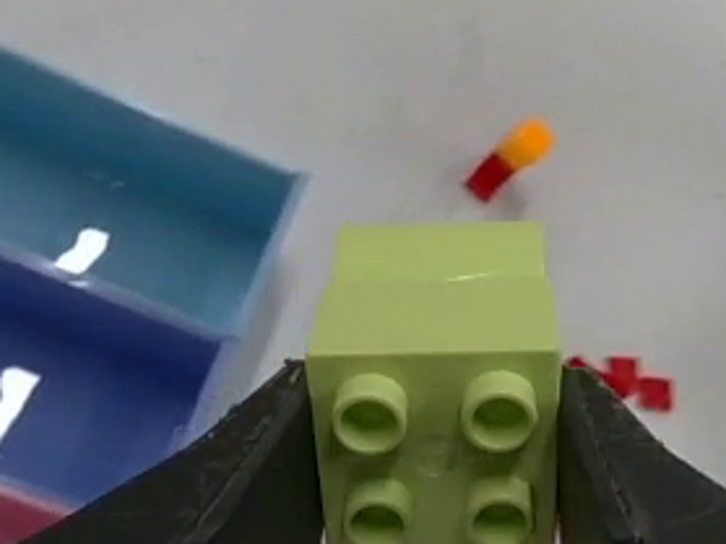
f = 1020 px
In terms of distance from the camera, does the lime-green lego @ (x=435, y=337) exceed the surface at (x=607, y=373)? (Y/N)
N

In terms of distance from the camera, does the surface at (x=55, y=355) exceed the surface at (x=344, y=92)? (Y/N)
N

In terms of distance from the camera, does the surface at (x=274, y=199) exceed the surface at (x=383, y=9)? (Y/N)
N

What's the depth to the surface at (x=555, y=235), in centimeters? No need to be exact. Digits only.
51

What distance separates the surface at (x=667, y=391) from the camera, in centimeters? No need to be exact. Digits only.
49

